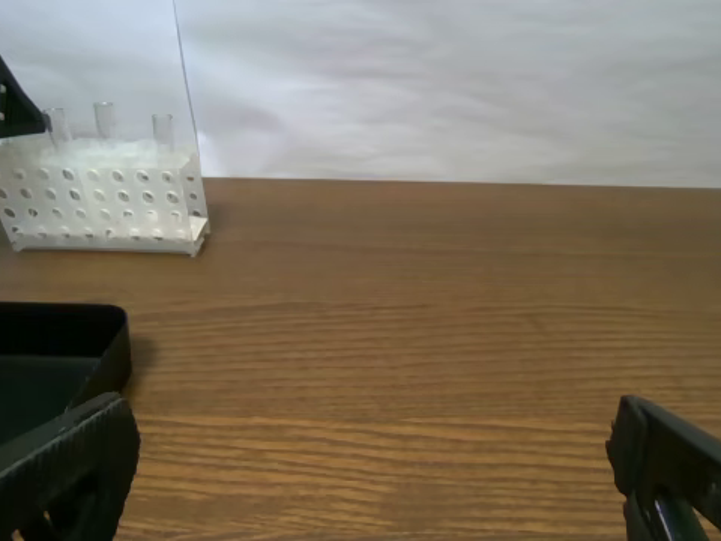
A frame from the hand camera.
- the black tray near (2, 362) lateral side vs the fingertips: Left.
- forward end effector travel left to the black tray: 16.1 centimetres.
